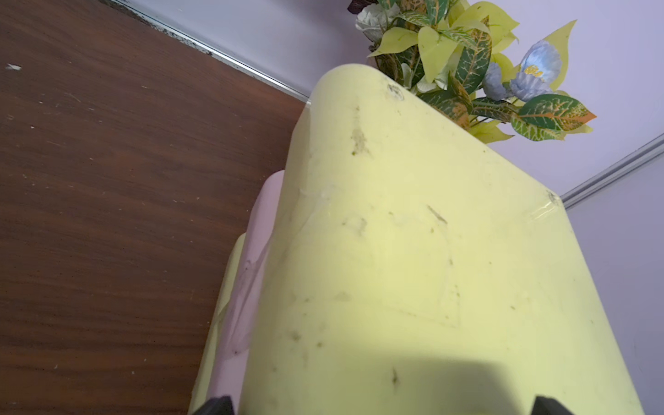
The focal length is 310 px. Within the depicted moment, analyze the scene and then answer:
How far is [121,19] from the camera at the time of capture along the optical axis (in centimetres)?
42.0

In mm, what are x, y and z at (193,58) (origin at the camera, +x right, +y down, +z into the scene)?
(-173, -176, 442)

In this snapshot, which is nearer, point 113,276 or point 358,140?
point 358,140

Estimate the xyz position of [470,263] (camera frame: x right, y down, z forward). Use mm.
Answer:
(60, 23, 125)

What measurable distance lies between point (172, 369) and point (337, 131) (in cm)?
23.0

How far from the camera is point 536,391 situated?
10.9cm

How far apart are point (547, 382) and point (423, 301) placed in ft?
0.22

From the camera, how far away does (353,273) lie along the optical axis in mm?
102

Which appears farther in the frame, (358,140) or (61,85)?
(61,85)

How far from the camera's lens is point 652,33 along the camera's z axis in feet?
1.43

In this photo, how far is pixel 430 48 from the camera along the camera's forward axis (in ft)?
0.78

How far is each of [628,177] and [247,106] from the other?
79.9cm

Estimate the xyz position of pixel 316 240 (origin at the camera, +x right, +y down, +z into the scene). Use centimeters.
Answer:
(-0.4, 1.1, 10.5)

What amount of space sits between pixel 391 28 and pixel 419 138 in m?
0.17

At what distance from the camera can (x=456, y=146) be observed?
0.17 meters

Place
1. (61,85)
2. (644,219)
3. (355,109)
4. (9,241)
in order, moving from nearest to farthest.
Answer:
(355,109)
(9,241)
(61,85)
(644,219)

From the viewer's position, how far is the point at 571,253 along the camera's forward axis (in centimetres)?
18.6

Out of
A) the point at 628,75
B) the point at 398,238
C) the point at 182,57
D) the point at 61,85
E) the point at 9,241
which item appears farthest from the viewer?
the point at 628,75

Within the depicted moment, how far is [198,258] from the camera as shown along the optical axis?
0.31 metres

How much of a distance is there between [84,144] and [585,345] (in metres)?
0.41

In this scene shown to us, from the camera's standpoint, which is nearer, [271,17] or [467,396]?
[467,396]

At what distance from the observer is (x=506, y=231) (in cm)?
15.4

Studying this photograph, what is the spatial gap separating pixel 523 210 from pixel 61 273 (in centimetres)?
33.0
